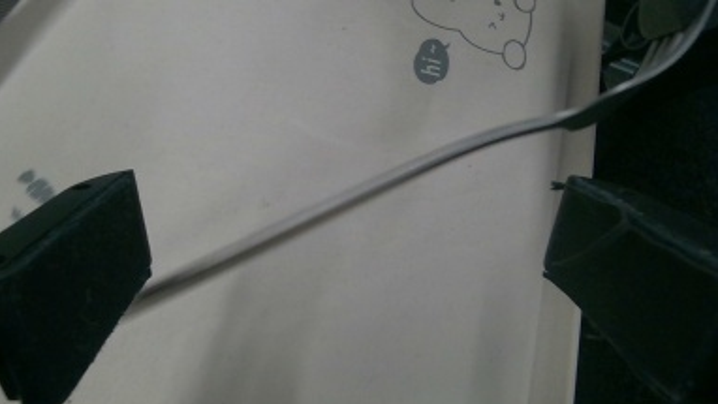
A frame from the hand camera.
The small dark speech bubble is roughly 0.02 m across.
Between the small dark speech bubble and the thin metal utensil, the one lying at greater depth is the small dark speech bubble.
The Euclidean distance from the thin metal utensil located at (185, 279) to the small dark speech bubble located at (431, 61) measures 0.16 m.
